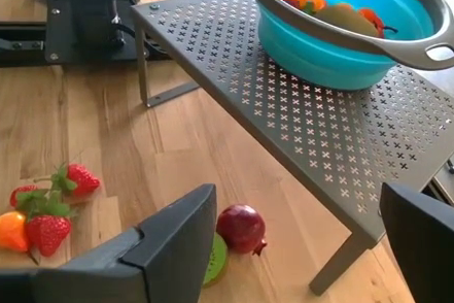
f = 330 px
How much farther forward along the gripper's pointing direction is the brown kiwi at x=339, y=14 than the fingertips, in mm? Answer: I'd say 248 millimetres.
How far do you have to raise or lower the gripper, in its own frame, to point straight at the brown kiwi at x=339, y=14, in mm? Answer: It's 53 millimetres up in the gripper's frame.
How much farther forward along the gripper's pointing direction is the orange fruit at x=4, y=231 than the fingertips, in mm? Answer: I'd say 134 millimetres.
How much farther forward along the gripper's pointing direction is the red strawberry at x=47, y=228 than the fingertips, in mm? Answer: I'd say 143 millimetres.
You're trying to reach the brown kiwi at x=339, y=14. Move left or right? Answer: right
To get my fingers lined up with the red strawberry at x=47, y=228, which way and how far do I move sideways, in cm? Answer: From here, 20.6 centimetres to the left.
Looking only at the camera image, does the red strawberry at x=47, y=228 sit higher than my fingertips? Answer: No.
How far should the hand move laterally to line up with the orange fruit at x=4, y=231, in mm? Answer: From here, 236 millimetres to the left.
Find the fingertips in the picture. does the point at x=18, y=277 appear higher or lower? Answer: The point at x=18, y=277 is lower in the picture.
